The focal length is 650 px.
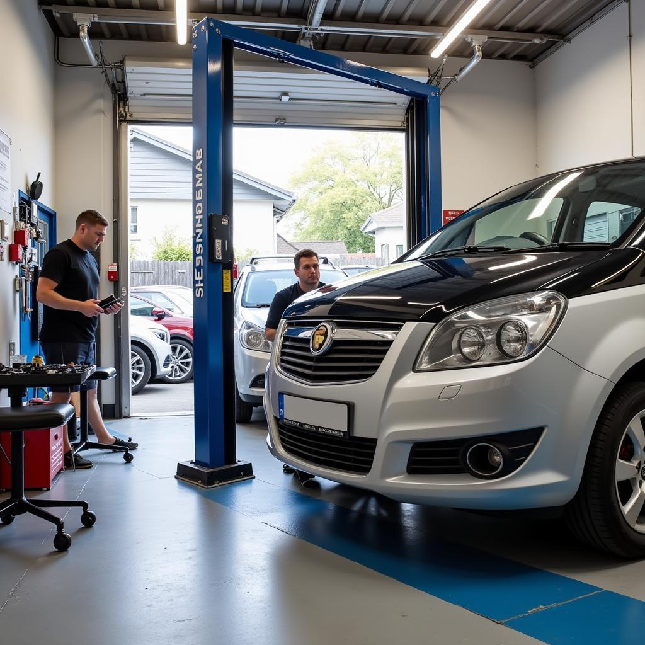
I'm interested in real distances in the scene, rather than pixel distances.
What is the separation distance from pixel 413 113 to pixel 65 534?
5.86 meters

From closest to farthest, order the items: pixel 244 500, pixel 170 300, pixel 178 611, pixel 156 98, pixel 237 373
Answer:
pixel 178 611 < pixel 244 500 < pixel 237 373 < pixel 156 98 < pixel 170 300

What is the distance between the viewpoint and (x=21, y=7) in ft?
16.3

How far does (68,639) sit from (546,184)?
276 centimetres

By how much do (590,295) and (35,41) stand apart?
5.19m

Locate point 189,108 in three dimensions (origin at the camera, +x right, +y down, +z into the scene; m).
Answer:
(-1.36, -2.18, 6.66)

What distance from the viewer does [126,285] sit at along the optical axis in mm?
6340

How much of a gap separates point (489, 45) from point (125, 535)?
6.43 m

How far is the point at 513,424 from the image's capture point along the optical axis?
2.05 m

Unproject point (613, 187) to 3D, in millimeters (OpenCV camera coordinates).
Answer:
(1291, -600, 2896)

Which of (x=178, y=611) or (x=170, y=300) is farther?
(x=170, y=300)

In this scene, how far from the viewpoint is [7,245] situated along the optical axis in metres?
4.46

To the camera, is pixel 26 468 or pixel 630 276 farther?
pixel 26 468

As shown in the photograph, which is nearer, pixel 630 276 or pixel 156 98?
pixel 630 276

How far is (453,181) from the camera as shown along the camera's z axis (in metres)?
7.25

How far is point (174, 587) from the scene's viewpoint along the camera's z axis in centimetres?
220

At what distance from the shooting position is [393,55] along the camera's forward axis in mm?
7059

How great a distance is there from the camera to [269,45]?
397 centimetres

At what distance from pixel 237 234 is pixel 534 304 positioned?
2034cm

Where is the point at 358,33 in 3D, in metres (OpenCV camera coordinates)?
(0.34, -2.78, 6.26)

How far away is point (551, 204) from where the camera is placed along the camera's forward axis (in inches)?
121

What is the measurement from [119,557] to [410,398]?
4.29 ft

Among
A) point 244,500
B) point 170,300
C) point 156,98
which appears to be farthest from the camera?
point 170,300
